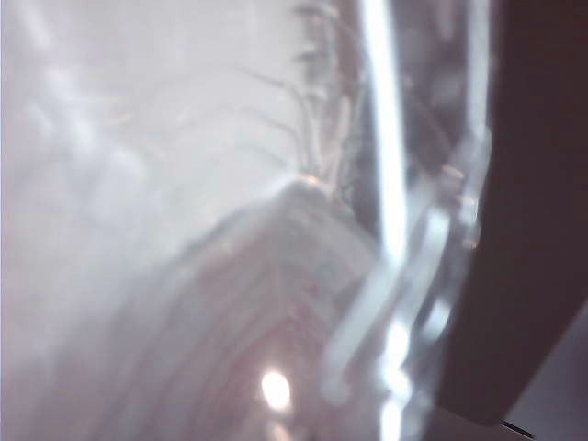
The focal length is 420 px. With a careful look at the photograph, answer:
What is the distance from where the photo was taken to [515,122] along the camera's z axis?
45.4 cm

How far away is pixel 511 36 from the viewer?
422mm

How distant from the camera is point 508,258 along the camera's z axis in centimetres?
52.1

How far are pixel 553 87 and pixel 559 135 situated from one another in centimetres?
5.0

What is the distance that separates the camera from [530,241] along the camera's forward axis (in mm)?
498

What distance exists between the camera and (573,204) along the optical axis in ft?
1.502

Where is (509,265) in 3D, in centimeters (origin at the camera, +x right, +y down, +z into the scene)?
(26.2, 5.7, 52.3)

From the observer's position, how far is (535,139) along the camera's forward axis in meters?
0.451

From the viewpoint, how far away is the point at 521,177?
475mm

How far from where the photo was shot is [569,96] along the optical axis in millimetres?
418

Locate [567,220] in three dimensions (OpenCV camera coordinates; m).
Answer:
(0.298, 0.001, 0.468)

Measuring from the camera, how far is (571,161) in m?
0.441

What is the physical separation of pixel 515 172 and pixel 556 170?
0.039m

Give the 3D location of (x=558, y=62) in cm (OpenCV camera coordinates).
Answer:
(25.4, -15.3, 41.1)
